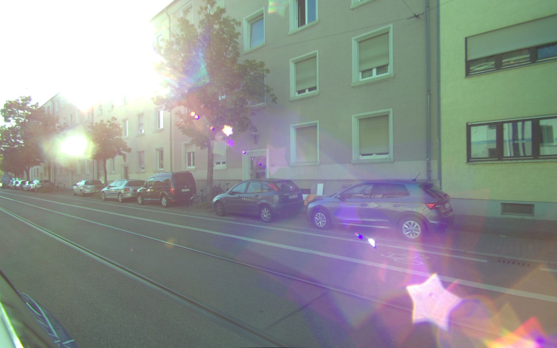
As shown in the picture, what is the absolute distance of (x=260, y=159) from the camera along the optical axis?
1591 cm

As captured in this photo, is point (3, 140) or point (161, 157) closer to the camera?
point (161, 157)

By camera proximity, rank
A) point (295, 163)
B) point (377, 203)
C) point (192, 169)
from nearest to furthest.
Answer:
point (377, 203), point (295, 163), point (192, 169)

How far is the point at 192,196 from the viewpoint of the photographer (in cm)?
1363

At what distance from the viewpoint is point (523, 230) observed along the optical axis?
7.31m

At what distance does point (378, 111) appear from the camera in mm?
11296

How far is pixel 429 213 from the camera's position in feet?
21.9

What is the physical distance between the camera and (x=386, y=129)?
11267mm

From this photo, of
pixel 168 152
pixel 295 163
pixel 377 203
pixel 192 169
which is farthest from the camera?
pixel 168 152

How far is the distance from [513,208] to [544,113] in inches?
108

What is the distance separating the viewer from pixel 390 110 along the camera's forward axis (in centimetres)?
1098

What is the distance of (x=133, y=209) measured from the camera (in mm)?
15752

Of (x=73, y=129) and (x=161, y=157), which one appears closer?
(x=161, y=157)

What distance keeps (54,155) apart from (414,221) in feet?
134

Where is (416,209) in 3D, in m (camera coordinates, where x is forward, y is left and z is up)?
(6.84, -3.35, -0.84)

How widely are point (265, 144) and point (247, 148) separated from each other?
1.35 m

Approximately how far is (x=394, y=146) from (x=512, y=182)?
3649 mm

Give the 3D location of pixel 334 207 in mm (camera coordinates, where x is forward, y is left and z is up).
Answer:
(8240, -1728, -960)

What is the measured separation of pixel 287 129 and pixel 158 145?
516 inches

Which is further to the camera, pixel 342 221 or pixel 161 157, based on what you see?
pixel 161 157

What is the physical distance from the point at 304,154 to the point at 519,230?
331 inches

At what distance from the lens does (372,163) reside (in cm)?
1142

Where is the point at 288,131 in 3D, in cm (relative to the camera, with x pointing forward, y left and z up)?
(1424, -72, 200)
